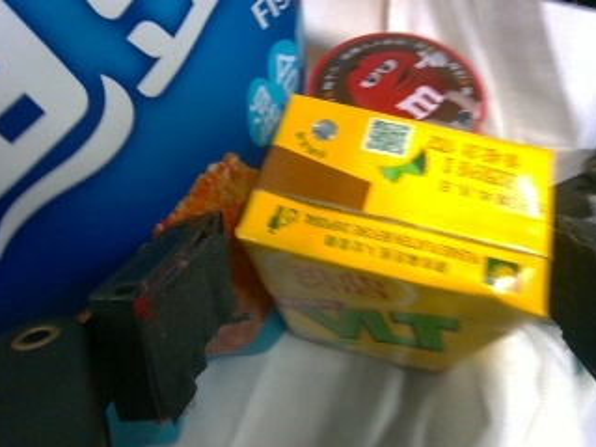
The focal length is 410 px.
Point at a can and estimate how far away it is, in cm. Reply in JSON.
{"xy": [393, 77], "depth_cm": 14.3}
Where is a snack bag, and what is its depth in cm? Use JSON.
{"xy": [66, 112], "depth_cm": 6.0}
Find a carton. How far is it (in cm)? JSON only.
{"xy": [399, 213], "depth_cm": 8.4}
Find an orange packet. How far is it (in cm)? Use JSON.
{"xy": [216, 196], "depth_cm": 9.7}
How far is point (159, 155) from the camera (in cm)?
7.8
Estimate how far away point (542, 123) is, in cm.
18.1
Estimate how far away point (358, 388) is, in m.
0.168
